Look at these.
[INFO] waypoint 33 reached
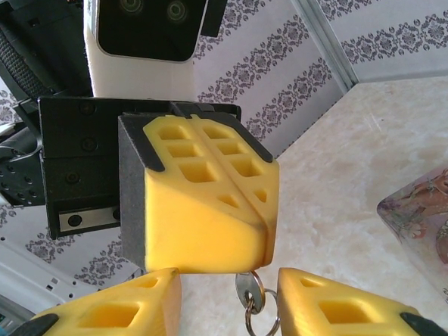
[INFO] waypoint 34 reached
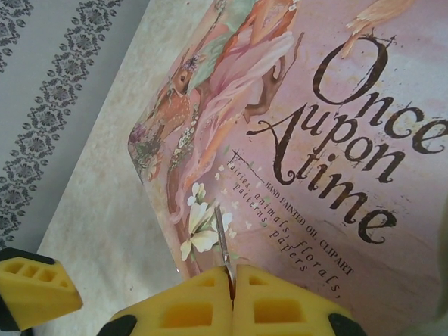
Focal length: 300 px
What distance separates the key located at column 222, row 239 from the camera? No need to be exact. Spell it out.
Twelve centimetres.
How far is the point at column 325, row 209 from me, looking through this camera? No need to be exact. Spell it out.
Nine centimetres.
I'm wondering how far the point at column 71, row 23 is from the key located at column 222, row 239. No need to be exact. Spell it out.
Sixty-seven centimetres.
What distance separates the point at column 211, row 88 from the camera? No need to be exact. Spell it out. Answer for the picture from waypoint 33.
Seventy-five centimetres.
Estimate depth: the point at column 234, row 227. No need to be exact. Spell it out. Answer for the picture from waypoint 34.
Twelve centimetres.
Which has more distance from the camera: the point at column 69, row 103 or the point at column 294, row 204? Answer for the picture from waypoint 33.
The point at column 294, row 204.
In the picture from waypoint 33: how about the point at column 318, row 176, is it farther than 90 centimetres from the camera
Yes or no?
No.
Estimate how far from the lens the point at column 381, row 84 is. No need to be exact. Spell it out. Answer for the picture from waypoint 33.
Seventy-one centimetres.
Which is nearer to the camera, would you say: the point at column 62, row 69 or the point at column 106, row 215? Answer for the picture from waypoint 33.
The point at column 106, row 215.
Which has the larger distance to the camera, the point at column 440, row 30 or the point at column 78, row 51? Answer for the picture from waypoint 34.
The point at column 78, row 51.
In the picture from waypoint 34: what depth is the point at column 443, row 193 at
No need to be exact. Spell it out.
Seven centimetres.
